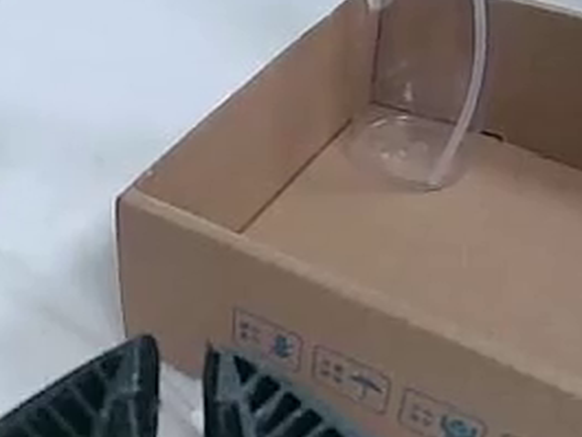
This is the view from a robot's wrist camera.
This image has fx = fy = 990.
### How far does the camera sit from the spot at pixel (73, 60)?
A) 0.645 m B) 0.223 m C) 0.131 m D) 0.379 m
D

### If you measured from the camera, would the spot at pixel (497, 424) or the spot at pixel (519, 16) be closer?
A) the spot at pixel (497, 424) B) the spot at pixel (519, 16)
A

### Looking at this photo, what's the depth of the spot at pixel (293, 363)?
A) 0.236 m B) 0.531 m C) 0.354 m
A

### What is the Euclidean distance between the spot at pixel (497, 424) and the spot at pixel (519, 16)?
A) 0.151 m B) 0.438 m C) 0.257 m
A

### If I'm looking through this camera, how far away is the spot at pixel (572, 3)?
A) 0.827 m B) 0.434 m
B

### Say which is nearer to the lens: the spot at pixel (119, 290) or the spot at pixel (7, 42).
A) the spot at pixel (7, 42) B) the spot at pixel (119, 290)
B

